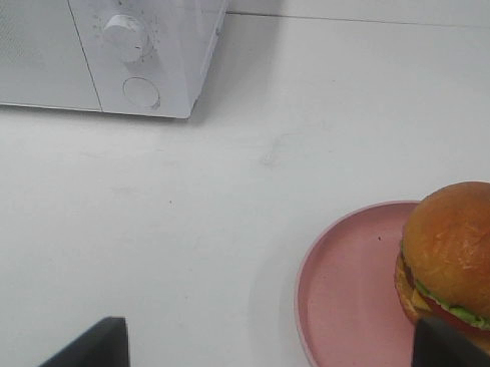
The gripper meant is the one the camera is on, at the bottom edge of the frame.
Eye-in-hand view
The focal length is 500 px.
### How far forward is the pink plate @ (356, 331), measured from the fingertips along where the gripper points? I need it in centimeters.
Still 21.5 centimeters.

